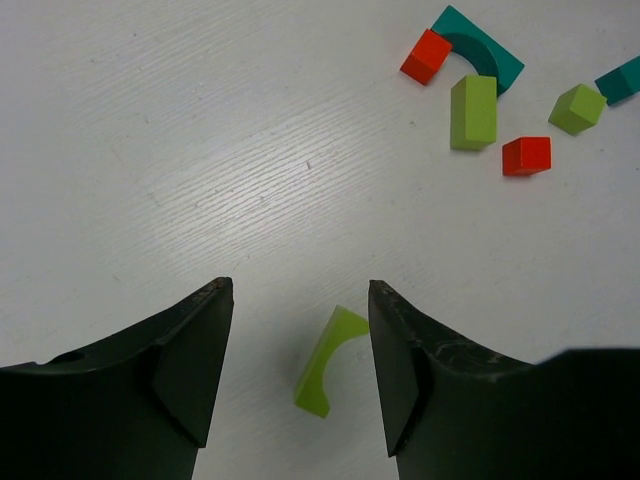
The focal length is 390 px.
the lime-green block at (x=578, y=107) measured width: 3.3 cm
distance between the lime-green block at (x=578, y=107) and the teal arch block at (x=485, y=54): 8.3 cm
